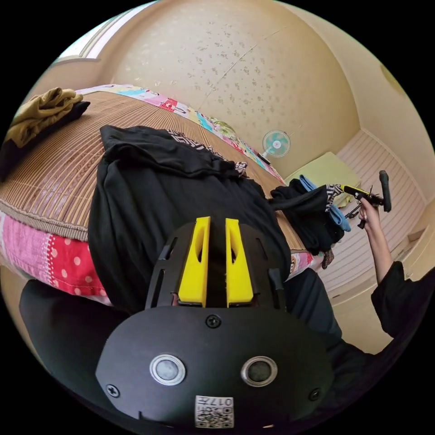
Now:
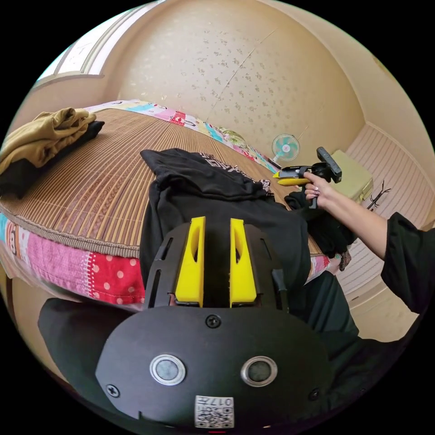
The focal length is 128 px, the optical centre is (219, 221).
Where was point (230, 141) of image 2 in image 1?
[221, 131]
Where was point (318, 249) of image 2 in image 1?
[302, 246]
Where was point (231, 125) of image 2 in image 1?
[223, 116]
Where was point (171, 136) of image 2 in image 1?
[157, 120]
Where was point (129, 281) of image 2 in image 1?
[86, 269]
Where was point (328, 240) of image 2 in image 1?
[313, 238]
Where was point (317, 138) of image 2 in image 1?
[310, 138]
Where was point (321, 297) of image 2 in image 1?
[303, 295]
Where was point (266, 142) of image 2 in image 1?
[257, 136]
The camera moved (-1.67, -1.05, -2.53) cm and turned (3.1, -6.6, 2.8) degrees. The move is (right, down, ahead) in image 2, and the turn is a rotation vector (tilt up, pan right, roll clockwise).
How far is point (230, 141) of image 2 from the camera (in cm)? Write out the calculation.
Match in image 1: (221, 131)
Lens distortion: too large to triangulate
Depth ≈ 113.3 cm
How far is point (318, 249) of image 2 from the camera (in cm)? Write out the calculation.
Match in image 1: (302, 246)
Lens distortion: too large to triangulate
Depth ≈ 44.7 cm
